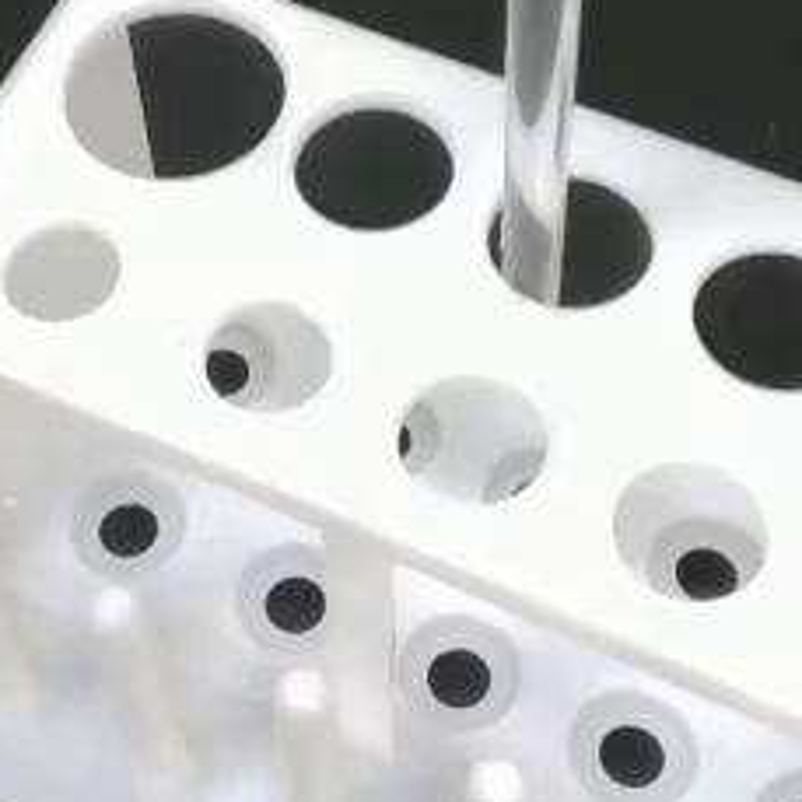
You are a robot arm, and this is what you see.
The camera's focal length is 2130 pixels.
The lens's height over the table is 33.4 cm.
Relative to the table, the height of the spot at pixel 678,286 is 9.0 cm.
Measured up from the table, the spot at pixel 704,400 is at 9.1 cm.
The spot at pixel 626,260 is 8.1 cm above the table.
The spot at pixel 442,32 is 0.0 cm above the table.
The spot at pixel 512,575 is 9.0 cm above the table.
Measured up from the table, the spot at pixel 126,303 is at 9.0 cm.
